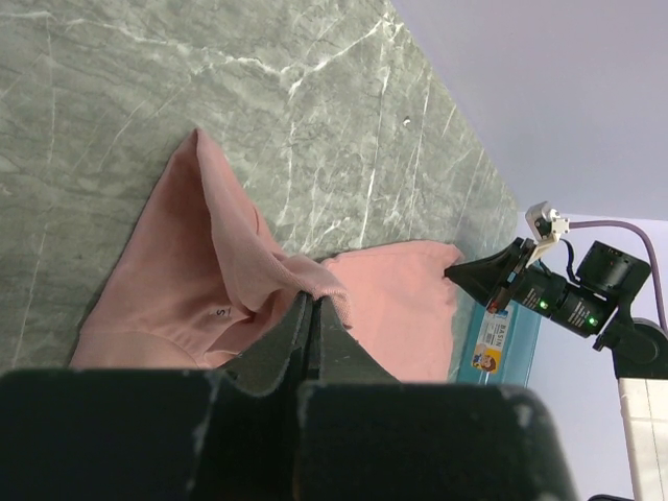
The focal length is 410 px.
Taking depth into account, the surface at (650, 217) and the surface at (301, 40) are 862 millimeters apart.
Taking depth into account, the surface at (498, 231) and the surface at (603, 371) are 358 millimeters apart.
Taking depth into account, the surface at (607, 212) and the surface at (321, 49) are 794 millimeters apart.
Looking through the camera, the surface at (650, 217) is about 839 millimeters away.
